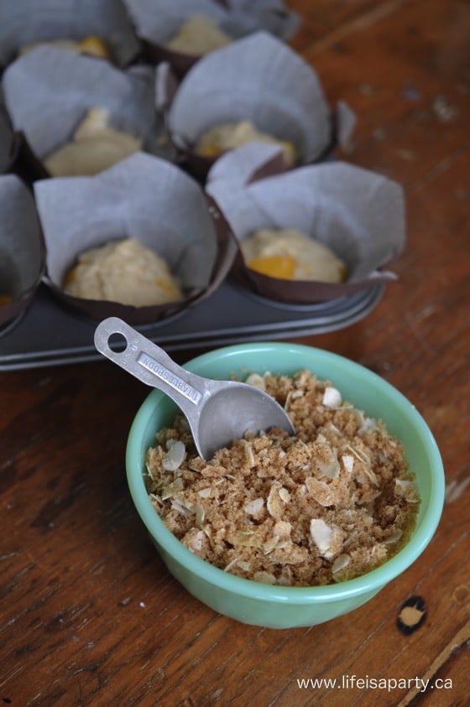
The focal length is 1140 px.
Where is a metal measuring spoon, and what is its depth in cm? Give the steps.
Pixel: (194, 391)
Opposite edges: (95, 332), (293, 433)
Size in pixels = sqrt((293 - 95)^2 + (433 - 332)^2) = 222 px
Physical size ≈ 9.0 cm
Depth = focal length * physical size / size in pixels = 1140 * 9.0 / 222 = 46.2 cm
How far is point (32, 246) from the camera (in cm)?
56.5
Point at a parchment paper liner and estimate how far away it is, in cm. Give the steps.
Pixel: (140, 216)
Opposite edges: (38, 210), (234, 248)
Size in pixels = sqrt((234 - 38)^2 + (248 - 210)^2) = 200 px
Physical size ≈ 10.5 cm
Depth = focal length * physical size / size in pixels = 1140 * 10.5 / 200 = 59.9 cm
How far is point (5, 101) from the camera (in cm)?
65.5
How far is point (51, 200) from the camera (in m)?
0.574
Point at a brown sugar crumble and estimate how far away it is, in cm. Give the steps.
Pixel: (289, 491)
Opposite edges: (148, 491), (415, 489)
Size in pixels = sqrt((415 - 148)^2 + (491 - 489)^2) = 267 px
Physical size ≈ 10.5 cm
Depth = focal length * physical size / size in pixels = 1140 * 10.5 / 267 = 44.8 cm
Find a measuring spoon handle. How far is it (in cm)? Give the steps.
Pixel: (151, 365)
Opposite edges: (97, 325), (203, 403)
Size in pixels = sqrt((203 - 97)^2 + (403 - 325)^2) = 132 px
Physical size ≈ 5.2 cm
Depth = focal length * physical size / size in pixels = 1140 * 5.2 / 132 = 44.9 cm
